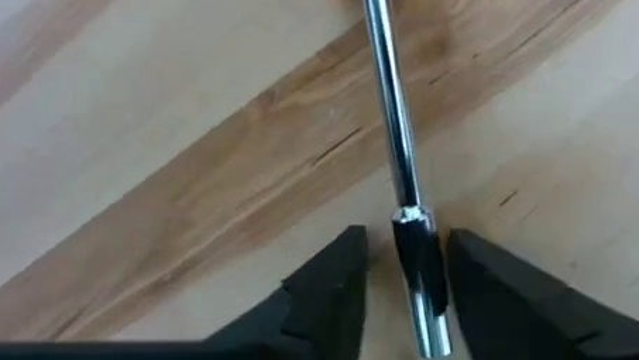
distance camera to the screwdriver @ (392, 122) - 9.6cm
pixel (358, 184) camera depth - 10.8cm
est. distance pixel (144, 226) to pixel (318, 263) - 5.2cm
lens-to-pixel (487, 338) distance - 8.1cm
